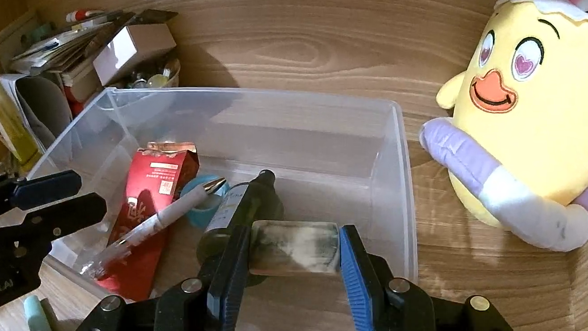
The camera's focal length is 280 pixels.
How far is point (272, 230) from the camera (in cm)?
11.8
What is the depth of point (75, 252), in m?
0.175
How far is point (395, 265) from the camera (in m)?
0.114
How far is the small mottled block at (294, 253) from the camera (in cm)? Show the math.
Real size ≈ 2.4 cm
Opposite edges: (294, 221), (294, 275)
Size in the image = 275 − 221 = 54 px
Depth = focal length × real size / size in the image = 280 × 2.4 / 54 = 12.4 cm
